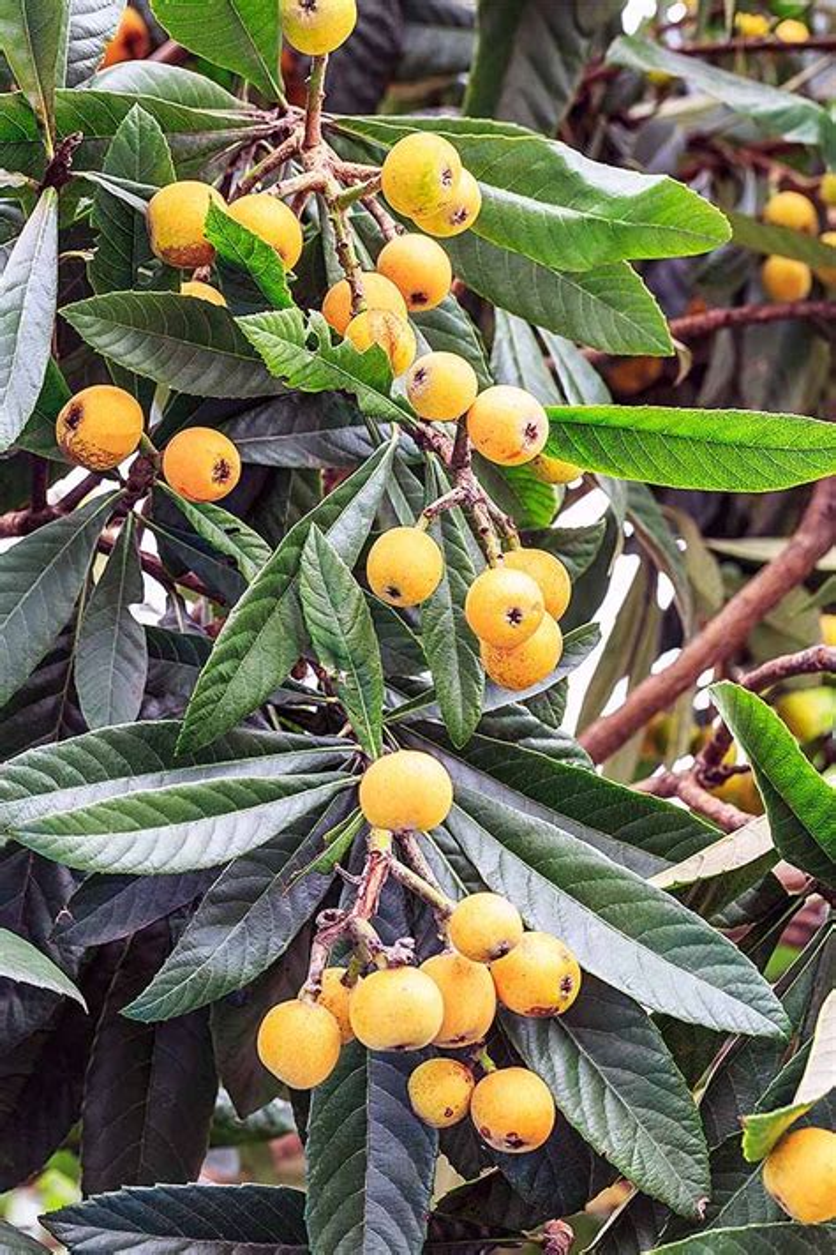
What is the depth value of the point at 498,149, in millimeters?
Seen from the camera, the point at 498,149 lies at a depth of 1154mm.
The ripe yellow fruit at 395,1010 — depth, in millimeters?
Seen from the camera, the ripe yellow fruit at 395,1010 lies at a depth of 985mm.
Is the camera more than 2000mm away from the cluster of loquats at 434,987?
No
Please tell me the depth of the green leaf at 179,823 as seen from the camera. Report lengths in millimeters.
The range from the camera to the green leaf at 179,823 is 1045mm.
